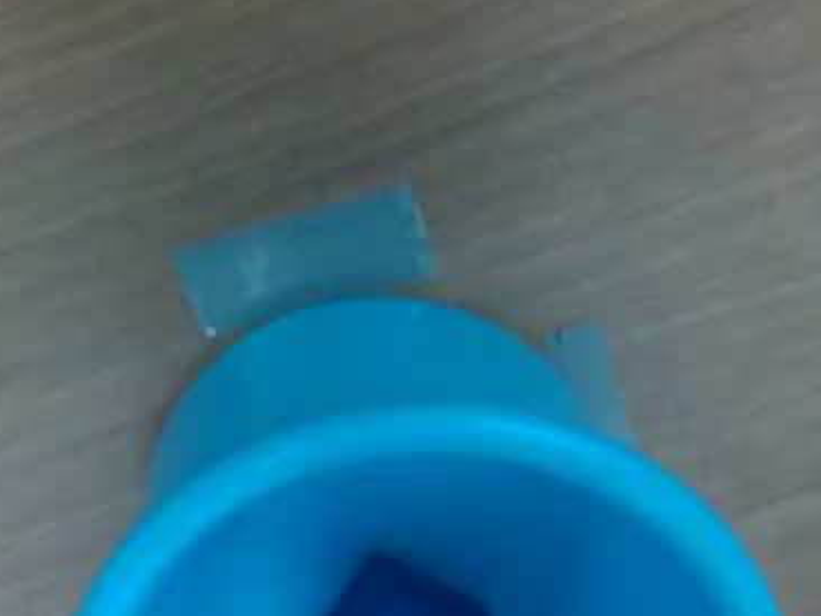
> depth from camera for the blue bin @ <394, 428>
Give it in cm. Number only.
17.4
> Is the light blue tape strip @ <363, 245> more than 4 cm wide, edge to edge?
No.
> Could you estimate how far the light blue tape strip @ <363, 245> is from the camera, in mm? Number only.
241
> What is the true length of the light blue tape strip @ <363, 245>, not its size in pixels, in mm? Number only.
44
